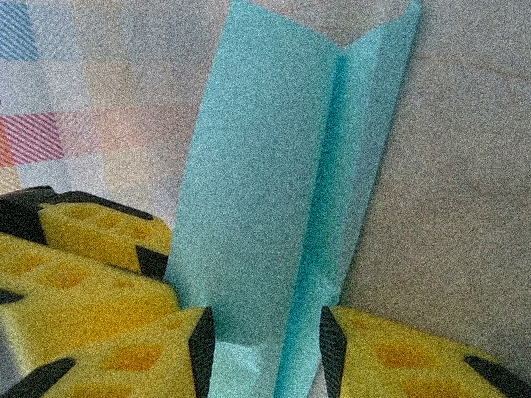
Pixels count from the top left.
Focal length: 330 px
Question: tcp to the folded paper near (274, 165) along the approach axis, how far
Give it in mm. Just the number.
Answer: 7

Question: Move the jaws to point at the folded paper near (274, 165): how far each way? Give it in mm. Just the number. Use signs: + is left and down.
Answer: [-2, -45]

